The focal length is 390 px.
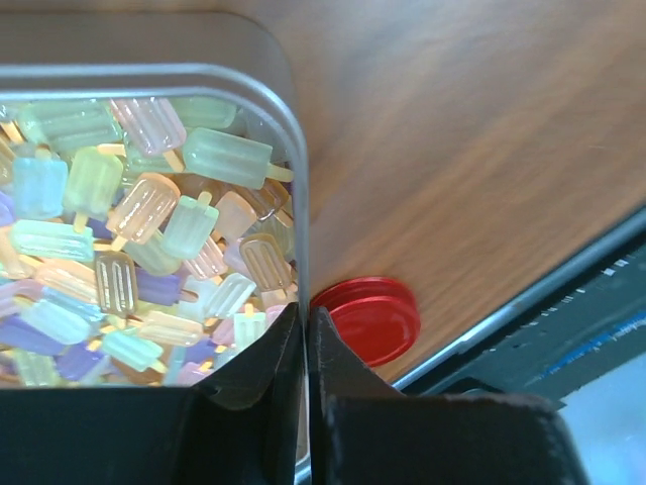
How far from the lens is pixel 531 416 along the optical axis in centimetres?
3.2

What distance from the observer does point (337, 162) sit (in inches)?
6.10

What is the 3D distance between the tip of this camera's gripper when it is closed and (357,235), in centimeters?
4.9

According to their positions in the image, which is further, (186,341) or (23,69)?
(186,341)

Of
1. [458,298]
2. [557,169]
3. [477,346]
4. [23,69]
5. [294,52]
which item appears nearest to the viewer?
[23,69]

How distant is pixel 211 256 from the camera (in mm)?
157

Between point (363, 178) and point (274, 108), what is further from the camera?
point (363, 178)

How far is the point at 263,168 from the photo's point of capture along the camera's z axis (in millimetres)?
138

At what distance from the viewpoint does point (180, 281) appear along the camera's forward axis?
0.536 ft

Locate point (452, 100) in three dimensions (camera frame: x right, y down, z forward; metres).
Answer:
(0.046, -0.054, 0.146)

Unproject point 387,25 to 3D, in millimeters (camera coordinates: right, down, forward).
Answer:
(19, -71, 126)

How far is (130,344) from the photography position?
182mm

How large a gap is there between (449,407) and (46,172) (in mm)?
150

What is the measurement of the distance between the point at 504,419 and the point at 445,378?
26.5 cm

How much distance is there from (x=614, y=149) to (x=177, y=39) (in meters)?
0.180

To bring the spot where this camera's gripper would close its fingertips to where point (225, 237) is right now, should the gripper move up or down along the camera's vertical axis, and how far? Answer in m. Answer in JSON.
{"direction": "up", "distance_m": 0.027}

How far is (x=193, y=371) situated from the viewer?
0.639 feet

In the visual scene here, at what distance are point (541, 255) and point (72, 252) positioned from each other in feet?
0.726

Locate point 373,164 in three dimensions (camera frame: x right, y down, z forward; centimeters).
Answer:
(1.8, -3.3, 15.8)

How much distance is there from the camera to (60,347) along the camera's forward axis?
0.179m

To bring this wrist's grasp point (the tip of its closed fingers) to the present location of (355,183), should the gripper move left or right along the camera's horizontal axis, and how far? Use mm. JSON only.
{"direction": "right", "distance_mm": 19}

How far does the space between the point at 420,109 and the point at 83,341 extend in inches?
6.96

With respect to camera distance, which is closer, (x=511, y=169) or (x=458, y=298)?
(x=511, y=169)

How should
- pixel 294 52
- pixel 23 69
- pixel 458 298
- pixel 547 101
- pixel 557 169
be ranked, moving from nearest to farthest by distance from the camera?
pixel 23 69 → pixel 294 52 → pixel 547 101 → pixel 557 169 → pixel 458 298

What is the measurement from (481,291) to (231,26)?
182 millimetres

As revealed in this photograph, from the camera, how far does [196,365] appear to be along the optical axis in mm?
193

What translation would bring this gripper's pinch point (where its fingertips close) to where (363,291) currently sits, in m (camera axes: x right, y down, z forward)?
(0.025, -0.002, 0.048)
